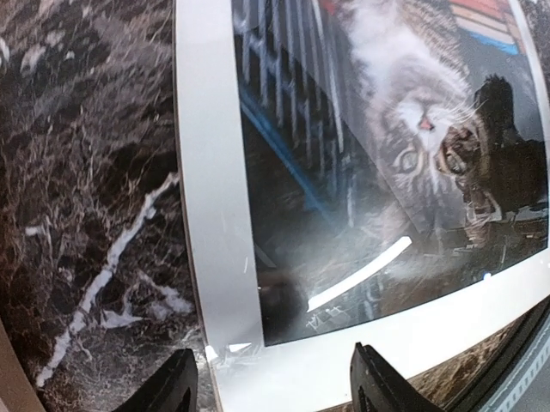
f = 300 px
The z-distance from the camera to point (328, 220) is 128 mm.
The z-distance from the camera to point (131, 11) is 105 mm.
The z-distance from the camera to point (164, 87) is 111 mm.
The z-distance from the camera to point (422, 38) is 136 mm.
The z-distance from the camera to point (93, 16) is 102 mm.
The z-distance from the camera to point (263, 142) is 121 mm.
